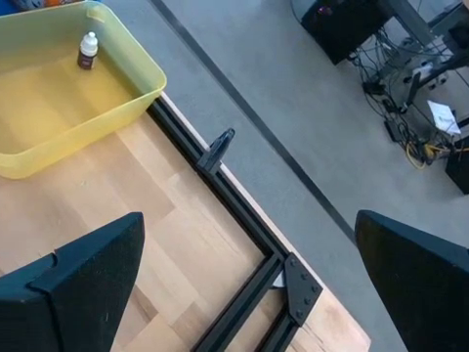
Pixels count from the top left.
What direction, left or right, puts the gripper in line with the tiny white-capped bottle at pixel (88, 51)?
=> left
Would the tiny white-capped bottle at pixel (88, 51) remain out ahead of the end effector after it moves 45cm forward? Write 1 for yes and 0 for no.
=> 0
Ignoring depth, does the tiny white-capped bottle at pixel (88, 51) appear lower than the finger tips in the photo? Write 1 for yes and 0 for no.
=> 0
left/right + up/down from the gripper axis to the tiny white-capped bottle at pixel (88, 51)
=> 16.5cm to the left, then 6.0cm up
